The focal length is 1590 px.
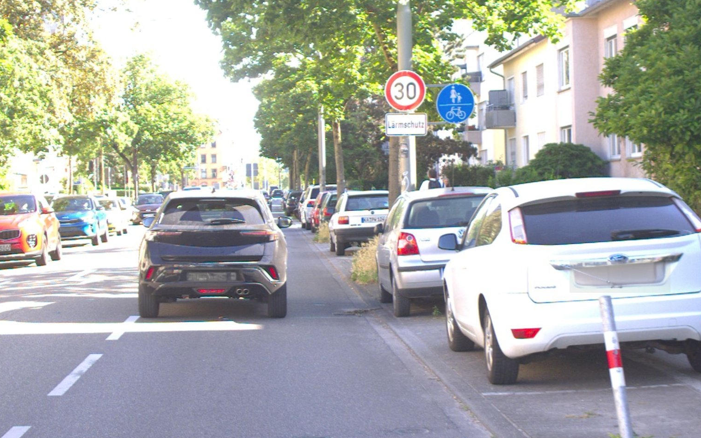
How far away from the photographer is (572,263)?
1114 cm

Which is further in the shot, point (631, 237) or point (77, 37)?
point (77, 37)

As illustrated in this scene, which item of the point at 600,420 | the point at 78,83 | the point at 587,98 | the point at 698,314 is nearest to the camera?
the point at 600,420

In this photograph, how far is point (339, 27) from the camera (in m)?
25.5

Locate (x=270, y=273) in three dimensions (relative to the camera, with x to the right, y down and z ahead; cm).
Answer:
(-91, 61, 1798)

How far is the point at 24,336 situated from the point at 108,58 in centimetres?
4443

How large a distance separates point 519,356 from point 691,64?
10.7 meters

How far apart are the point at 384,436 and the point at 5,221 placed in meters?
24.8

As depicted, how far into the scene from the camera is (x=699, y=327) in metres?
11.1

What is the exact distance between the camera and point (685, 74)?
20.9m

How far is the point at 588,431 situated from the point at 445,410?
1468 mm

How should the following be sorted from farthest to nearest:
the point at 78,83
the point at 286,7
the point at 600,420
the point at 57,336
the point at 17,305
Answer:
the point at 78,83 → the point at 286,7 → the point at 17,305 → the point at 57,336 → the point at 600,420

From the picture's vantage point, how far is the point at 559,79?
2906 inches

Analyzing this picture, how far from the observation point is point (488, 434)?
32.1ft

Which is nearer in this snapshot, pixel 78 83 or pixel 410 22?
pixel 410 22

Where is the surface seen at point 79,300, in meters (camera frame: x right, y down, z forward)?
(-3.63, 1.09, 21.17)

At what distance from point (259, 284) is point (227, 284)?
36cm

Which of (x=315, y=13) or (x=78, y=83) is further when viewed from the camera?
(x=78, y=83)

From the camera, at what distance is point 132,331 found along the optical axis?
16.9 m

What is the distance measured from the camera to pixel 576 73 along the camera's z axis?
64.4m

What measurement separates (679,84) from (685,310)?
9569 millimetres

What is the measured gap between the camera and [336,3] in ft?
75.2

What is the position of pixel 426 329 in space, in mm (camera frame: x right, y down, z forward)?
(808, 1168, 16932)
